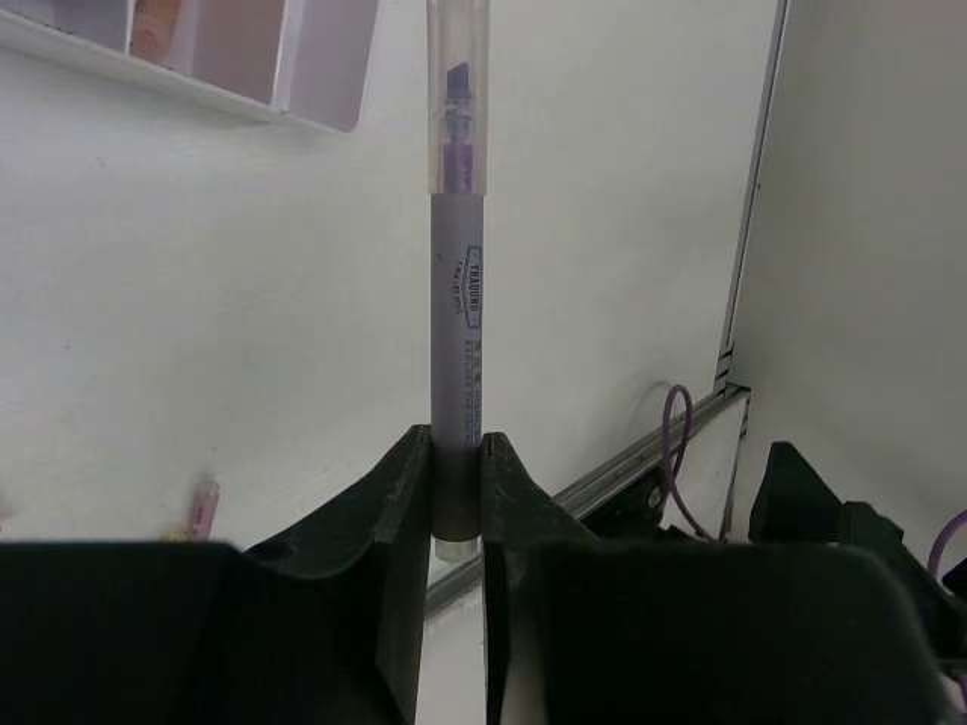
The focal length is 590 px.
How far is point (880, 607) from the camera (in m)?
0.03
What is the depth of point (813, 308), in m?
0.75
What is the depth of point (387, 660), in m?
0.07
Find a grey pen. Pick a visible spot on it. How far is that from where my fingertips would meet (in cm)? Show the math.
Where the fingertips would meet: at (455, 439), depth ≈ 14.9 cm
Grey pen: at (458, 23), depth ≈ 11.3 cm
Forward = object depth - fingertip depth = 11.3 - 14.9 = -3.6 cm
Right of the fingertips ≈ 0.2 cm
Down from the fingertips ≈ -8.4 cm
Total distance = √(forward² + right² + down²) = √((-3.6)² + 0.2² + (-8.4)²) = 9.1 cm
